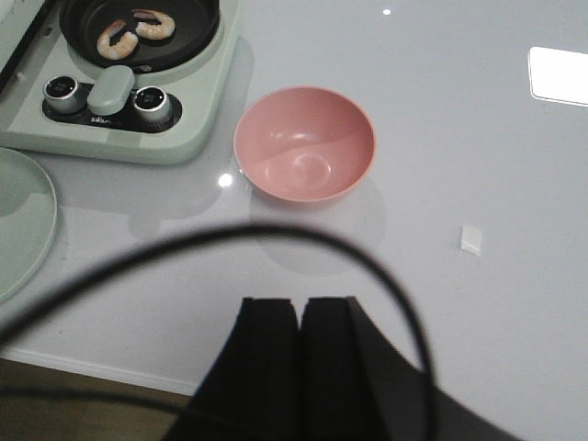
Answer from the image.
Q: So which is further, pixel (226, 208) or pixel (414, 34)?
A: pixel (414, 34)
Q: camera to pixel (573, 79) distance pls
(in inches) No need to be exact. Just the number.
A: 21
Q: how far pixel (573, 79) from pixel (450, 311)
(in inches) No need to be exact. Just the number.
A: 13
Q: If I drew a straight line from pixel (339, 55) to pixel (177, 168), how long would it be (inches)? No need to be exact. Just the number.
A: 10
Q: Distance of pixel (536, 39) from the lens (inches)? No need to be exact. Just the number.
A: 22
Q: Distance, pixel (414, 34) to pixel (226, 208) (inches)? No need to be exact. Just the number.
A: 13
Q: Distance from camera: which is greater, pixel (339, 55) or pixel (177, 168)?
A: pixel (339, 55)
